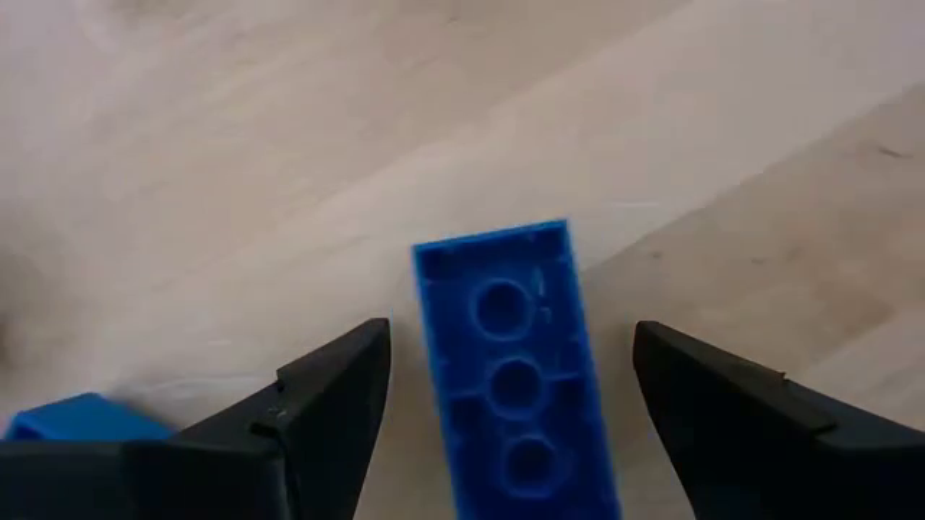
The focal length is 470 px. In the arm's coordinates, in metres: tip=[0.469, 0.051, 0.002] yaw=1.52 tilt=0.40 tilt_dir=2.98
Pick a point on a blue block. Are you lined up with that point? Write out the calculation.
Blue block: at (512, 366)
Going straight down, the gripper lands at: (509, 345)
Error right in the image ~ -0.002 m
Error up in the image ~ -0.002 m
Image right, in the arm's axes = (cos(yaw), sin(yaw)) = (cos(1.52), sin(1.52)) = (0.051, 0.999)
Image up, in the arm's axes = (-sin(yaw), cos(yaw)) = (-0.999, 0.051)
Move = error right * image right + error up * image up = -0.002 * (0.051, 0.999) + (-0.002) * (-0.999, 0.051) = (0.002, -0.002) m
Target = tip + move = (0.469, 0.051) + (0.002, -0.002) = (0.471, 0.049) m
Length of the move = sqrt(0.002**2 + (-0.002)**2) = 0.003 m
Lined up (within 0.02 m)? 0.003 < 0.02, so yes
